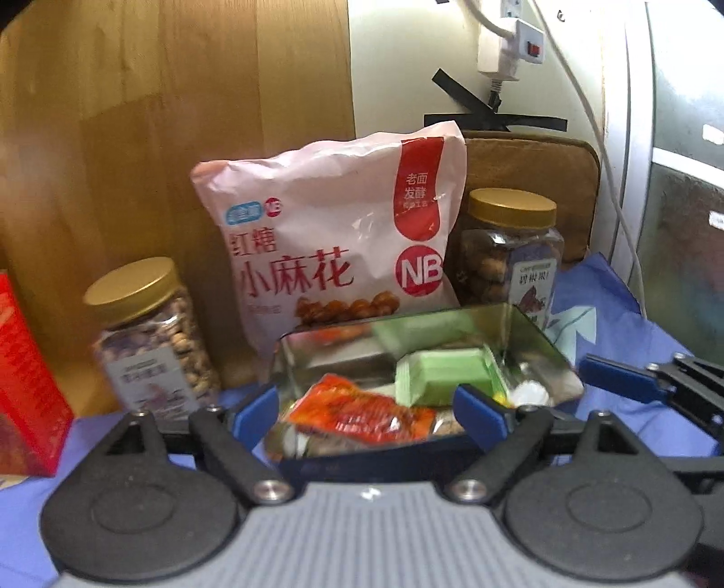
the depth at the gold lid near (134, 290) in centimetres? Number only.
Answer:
20.8
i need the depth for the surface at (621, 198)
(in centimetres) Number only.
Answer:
40.0
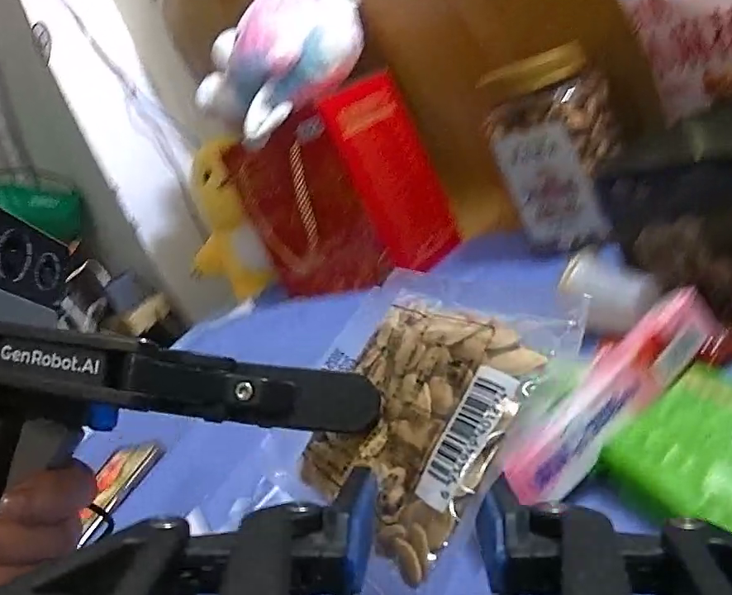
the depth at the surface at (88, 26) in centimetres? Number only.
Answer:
86.1
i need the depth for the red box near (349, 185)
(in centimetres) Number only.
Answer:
55.7
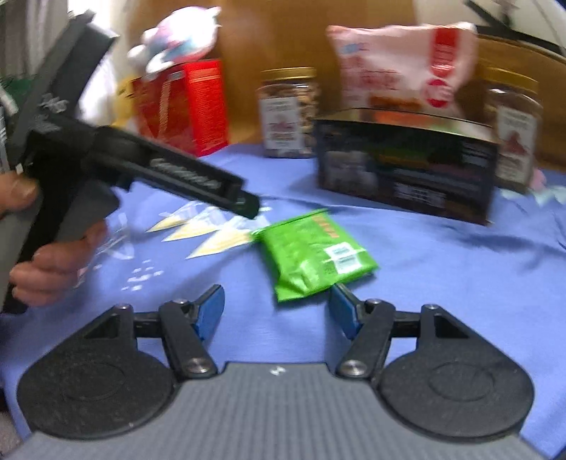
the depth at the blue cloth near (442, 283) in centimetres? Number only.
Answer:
15.0
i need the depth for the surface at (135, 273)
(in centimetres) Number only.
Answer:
20.0
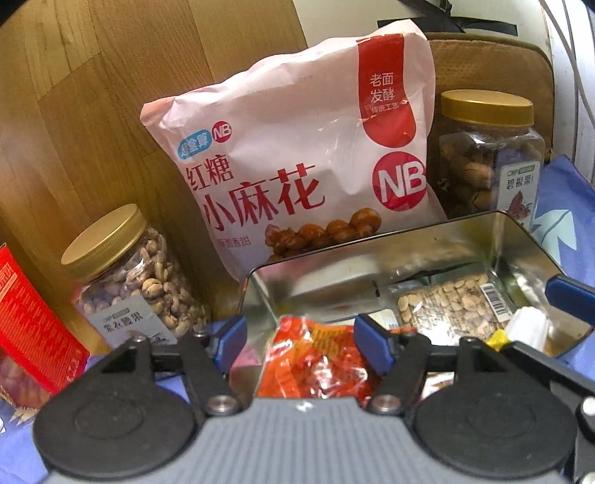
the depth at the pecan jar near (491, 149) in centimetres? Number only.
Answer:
17.1
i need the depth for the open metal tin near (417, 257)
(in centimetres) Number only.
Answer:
20.0
